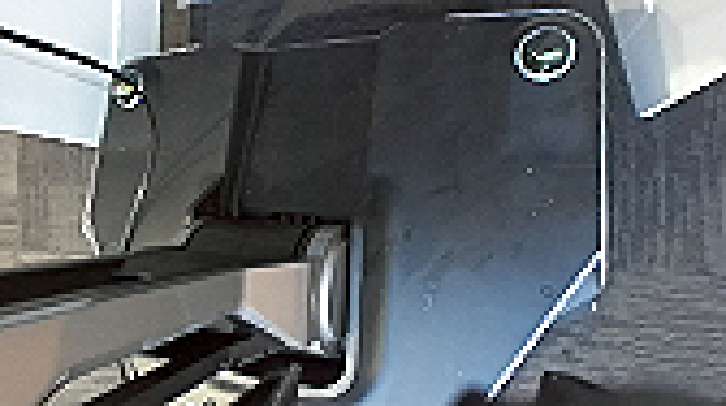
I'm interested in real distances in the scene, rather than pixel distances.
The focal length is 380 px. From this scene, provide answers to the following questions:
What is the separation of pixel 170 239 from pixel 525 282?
1.389 ft

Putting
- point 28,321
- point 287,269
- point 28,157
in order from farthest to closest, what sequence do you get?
point 28,157 → point 287,269 → point 28,321

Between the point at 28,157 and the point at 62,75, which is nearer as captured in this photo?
the point at 62,75

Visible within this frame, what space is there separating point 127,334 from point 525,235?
1.093ft

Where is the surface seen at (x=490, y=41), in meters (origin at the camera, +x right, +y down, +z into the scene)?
(0.146, -0.175, 0.398)

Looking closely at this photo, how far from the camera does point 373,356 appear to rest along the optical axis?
15.32 inches

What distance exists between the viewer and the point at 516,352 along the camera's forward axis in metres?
0.35

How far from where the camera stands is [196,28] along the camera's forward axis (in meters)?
0.83

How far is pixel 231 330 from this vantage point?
0.28 m

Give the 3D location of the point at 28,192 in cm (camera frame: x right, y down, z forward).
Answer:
(-85.4, -3.7, 98.7)

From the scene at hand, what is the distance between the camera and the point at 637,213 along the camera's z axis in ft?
1.87

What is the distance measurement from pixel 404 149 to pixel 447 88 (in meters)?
0.08

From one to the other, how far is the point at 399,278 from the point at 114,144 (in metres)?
0.45

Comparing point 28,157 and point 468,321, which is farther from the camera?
point 28,157

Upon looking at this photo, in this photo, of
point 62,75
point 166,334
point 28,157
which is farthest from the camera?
point 28,157

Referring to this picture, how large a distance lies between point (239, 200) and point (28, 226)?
87.0cm

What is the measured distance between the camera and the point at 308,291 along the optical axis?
31.8 cm

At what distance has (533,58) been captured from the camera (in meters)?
0.37

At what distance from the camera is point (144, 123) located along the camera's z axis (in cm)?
53.1

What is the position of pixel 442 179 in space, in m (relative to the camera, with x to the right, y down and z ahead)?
(0.095, -0.028, 0.396)

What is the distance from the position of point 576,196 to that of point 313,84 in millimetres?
341

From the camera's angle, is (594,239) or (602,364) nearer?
(594,239)

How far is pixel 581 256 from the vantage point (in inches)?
13.69
